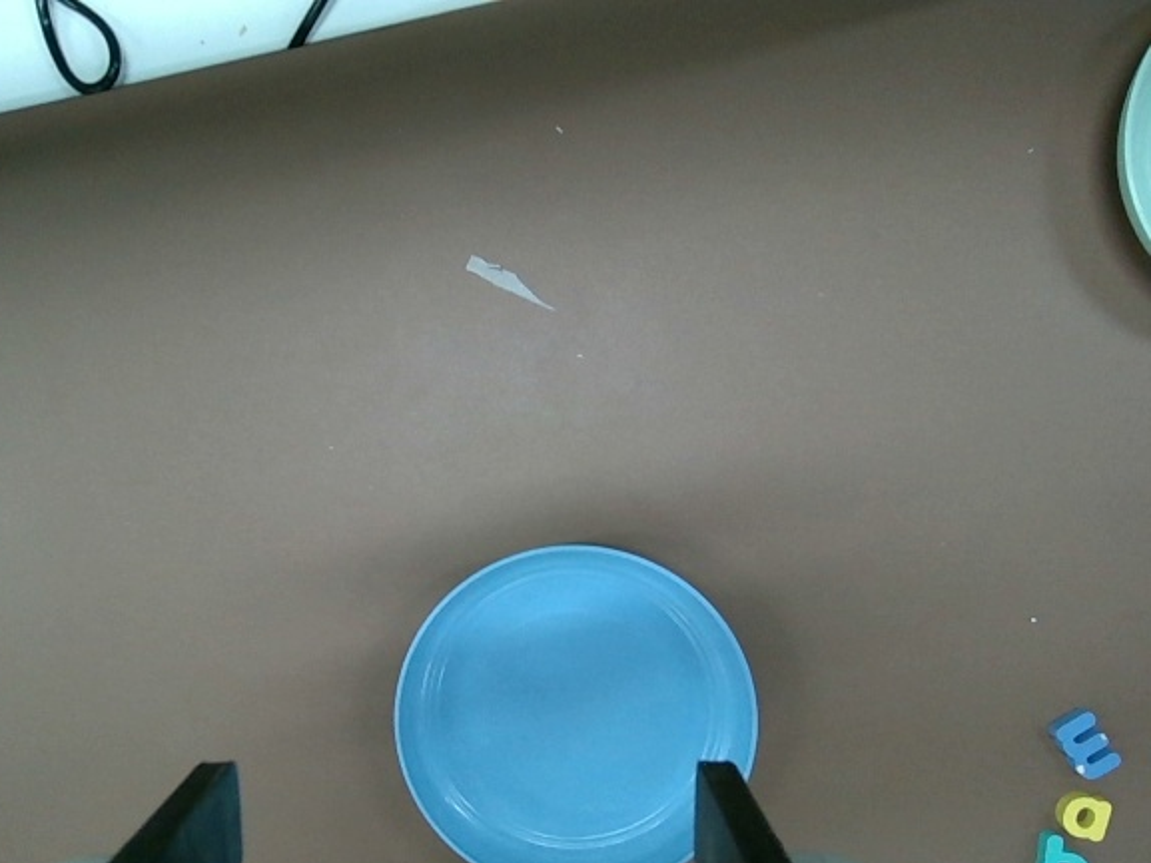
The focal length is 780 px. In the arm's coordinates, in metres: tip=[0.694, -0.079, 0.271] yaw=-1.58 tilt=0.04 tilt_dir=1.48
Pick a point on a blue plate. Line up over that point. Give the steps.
Blue plate: at (575, 716)
Where the gripper would land: (520, 562)
Offset right in the image ≈ 0.029 m
Offset up in the image ≈ -0.093 m
Image right, in the arm's axes = (cos(yaw), sin(yaw)) = (cos(-1.58), sin(-1.58)) = (-0.009, -1.000)
Image up, in the arm's axes = (-sin(yaw), cos(yaw)) = (1.000, -0.009)
Move = offset right × image right + offset up × image up = 0.029 × (-0.009, -1.000) + (-0.093) × (1.000, -0.009) = (-0.093, -0.028) m
New position = tip + move = (0.694, -0.079) + (-0.093, -0.028) = (0.601, -0.107) m
Length of the move = √((-0.093)² + (-0.028)²) = 0.097 m
Lined up before moving (within 0.02 m)? 0.097 ≥ 0.02, so no
